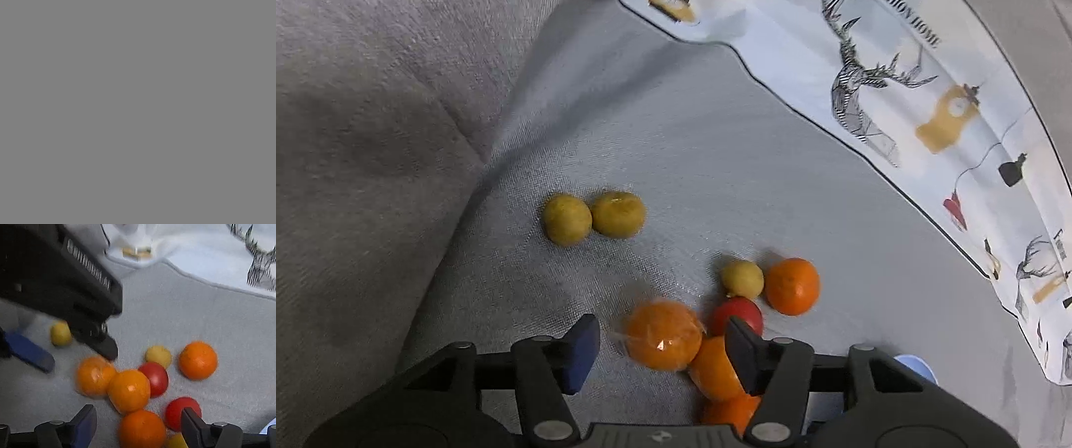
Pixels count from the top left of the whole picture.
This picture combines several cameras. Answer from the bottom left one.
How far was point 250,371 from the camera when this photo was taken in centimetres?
27.1

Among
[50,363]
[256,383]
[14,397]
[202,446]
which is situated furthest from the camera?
[256,383]

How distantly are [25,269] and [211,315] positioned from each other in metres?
0.276

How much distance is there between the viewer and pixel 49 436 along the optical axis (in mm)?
84

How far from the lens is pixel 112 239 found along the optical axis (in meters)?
0.416

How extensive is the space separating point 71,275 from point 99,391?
0.462ft

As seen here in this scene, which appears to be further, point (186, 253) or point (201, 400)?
point (186, 253)

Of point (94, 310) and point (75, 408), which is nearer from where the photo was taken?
point (94, 310)

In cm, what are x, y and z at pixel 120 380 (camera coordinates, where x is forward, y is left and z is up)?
(22.2, 1.5, -3.8)

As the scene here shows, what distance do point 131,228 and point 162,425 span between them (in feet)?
1.255

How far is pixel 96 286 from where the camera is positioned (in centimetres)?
12.2

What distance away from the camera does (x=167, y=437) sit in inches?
8.43

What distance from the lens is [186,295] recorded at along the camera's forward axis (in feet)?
1.201

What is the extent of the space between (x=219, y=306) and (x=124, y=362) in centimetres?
16.4

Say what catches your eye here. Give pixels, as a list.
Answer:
- red tomato (177, 409)

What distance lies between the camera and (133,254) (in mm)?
460

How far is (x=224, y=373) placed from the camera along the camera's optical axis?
27.0cm

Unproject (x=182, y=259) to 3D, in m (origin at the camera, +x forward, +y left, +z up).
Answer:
(0.420, -0.073, 0.129)
